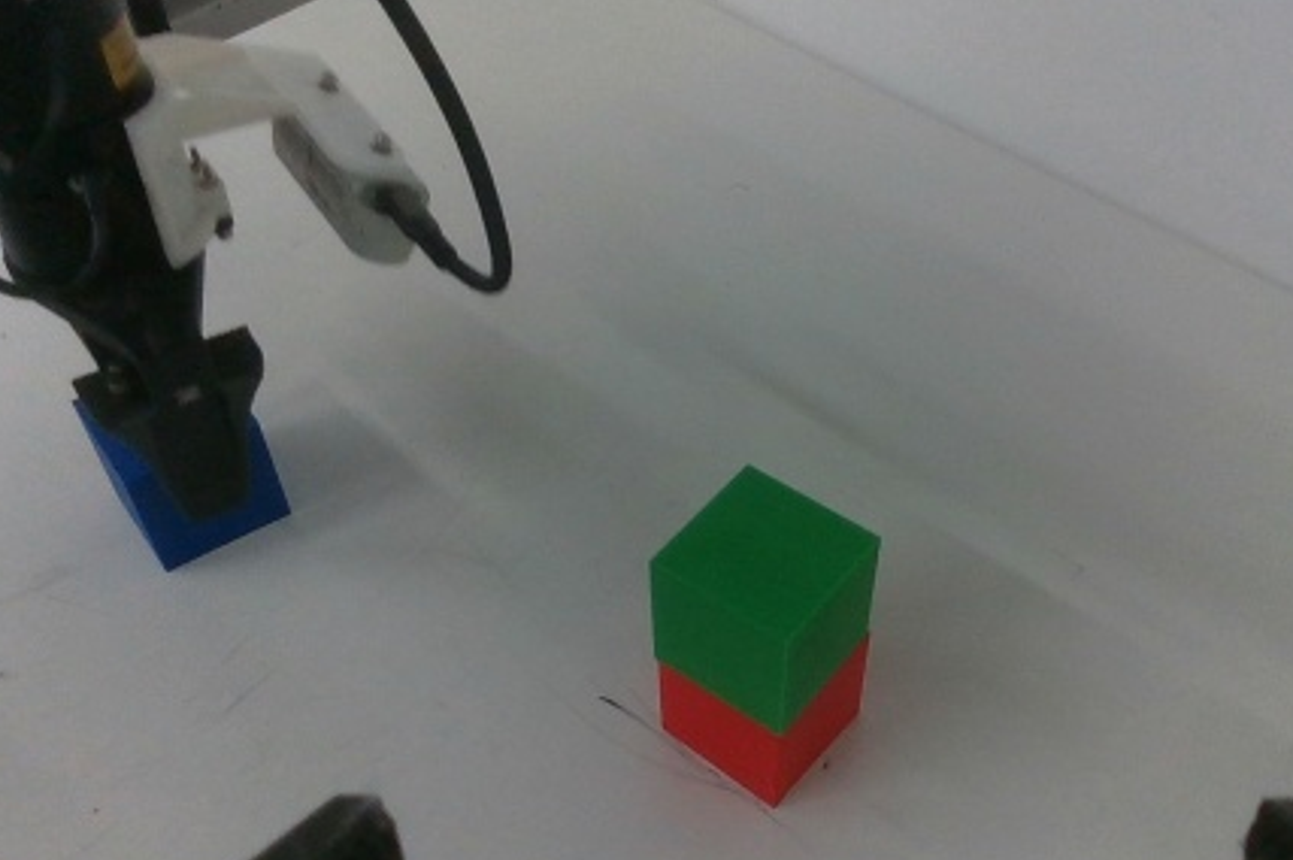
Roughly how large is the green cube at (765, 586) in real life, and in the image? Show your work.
Real size ~ 6.7 cm
Opposite edges: (704, 684), (818, 503)
Apparent size = sqrt((818 - 704)**2 + (684 - 503)**2) = 214 px
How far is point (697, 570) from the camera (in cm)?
38.8
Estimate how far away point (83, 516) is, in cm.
52.9
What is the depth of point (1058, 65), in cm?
66.9
